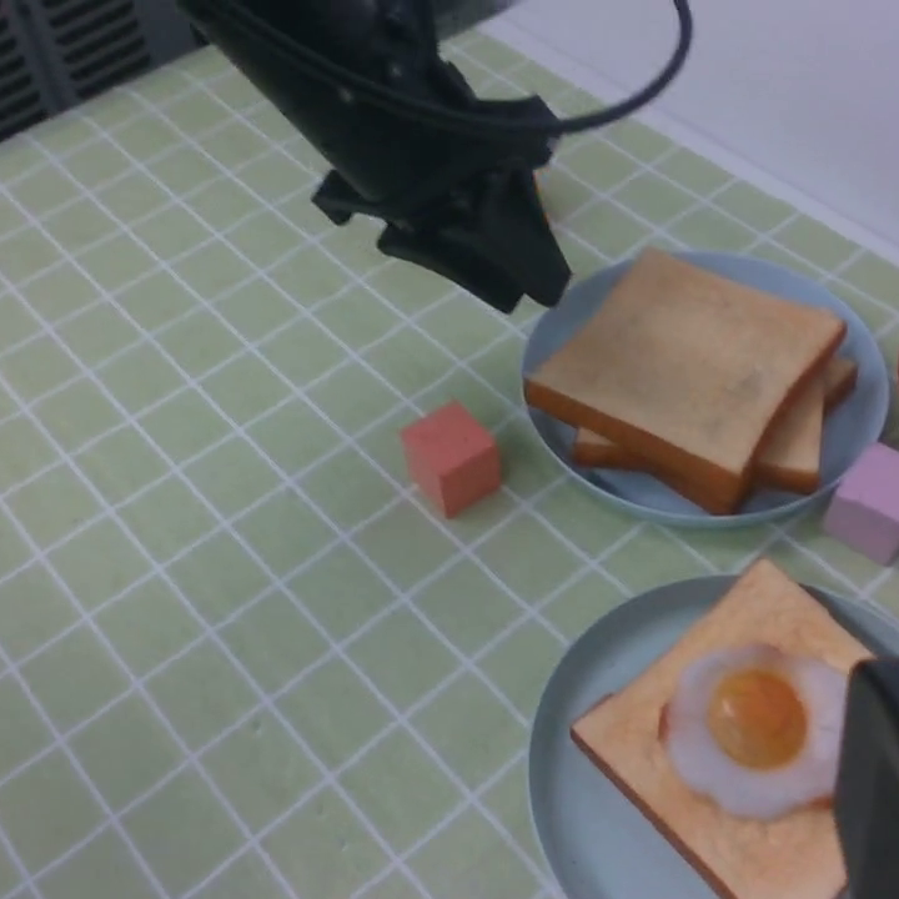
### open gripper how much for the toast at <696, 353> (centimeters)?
10.8 cm

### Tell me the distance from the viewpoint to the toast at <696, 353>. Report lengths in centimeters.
55.4 cm

